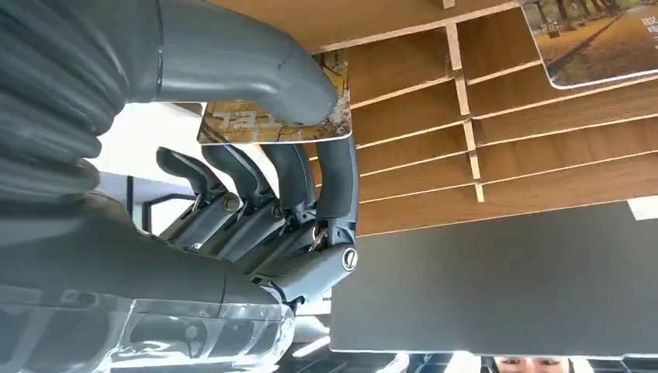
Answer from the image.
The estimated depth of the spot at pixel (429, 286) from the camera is 30.5 centimetres.
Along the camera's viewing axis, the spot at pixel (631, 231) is 25.2 centimetres out.
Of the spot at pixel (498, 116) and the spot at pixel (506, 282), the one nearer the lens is the spot at pixel (498, 116).
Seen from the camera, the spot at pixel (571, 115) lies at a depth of 15.5 centimetres.
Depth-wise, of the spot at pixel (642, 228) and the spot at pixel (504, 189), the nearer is the spot at pixel (504, 189).
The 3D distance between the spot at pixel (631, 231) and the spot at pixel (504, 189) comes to 13.0 centimetres.
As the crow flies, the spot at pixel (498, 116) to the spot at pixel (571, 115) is 3.1 centimetres.
